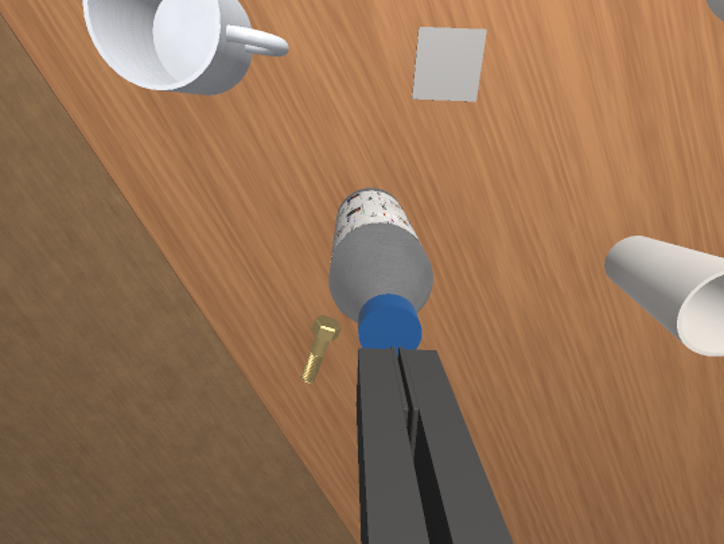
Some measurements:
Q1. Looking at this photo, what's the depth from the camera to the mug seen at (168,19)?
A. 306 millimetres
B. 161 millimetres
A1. A.

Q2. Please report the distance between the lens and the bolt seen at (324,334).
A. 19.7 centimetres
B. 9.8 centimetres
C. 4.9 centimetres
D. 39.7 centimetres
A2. D.

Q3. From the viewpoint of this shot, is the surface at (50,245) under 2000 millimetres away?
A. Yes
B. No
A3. A.

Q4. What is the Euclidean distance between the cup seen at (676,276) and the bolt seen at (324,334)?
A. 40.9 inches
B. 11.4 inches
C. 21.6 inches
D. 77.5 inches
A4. B.

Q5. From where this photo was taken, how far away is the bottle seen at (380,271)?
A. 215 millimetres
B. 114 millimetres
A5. A.

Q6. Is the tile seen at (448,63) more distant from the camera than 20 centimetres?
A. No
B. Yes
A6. B.

